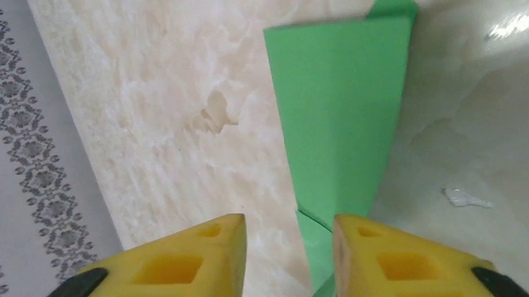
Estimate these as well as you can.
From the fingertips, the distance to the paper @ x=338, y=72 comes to 7.6 cm.
